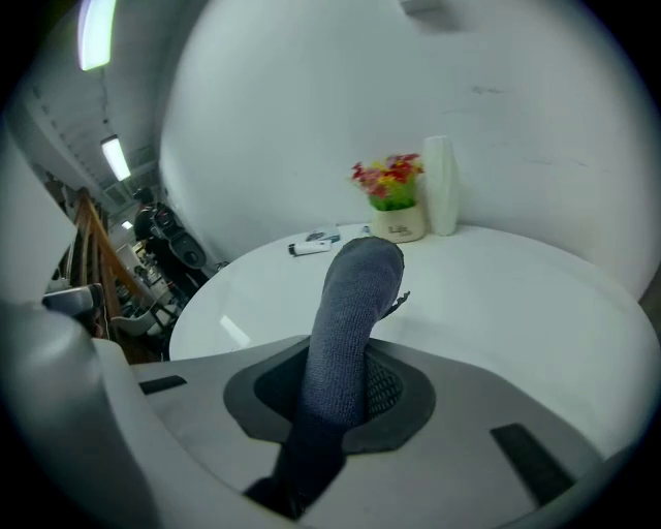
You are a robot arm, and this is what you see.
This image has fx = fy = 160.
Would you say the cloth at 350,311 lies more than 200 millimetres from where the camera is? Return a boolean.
false

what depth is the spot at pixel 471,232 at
roughly 291 millimetres

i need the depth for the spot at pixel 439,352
roughly 146 millimetres

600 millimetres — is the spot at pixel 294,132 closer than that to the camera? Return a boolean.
true

